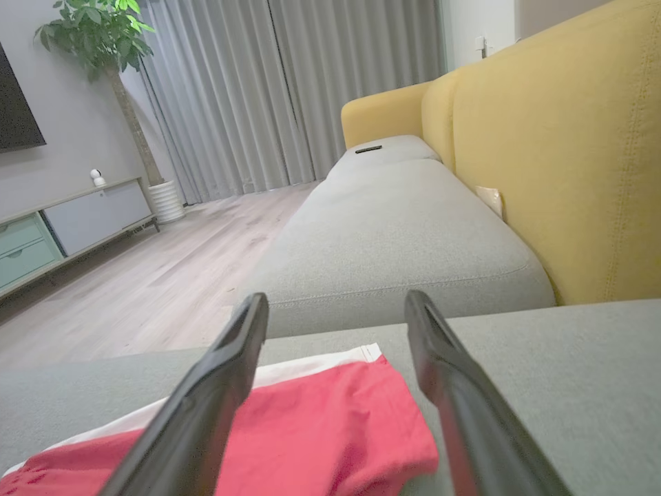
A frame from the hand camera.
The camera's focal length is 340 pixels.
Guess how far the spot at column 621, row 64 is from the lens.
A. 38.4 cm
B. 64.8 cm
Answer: A. 38.4 cm
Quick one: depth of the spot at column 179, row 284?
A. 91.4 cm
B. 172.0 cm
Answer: B. 172.0 cm
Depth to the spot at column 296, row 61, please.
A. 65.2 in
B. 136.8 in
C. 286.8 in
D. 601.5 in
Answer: B. 136.8 in
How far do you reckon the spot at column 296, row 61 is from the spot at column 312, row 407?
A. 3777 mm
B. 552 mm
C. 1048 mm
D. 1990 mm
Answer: A. 3777 mm
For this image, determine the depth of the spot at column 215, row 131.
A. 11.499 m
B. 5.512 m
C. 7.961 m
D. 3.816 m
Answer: D. 3.816 m
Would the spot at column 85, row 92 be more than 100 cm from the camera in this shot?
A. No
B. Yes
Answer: B. Yes
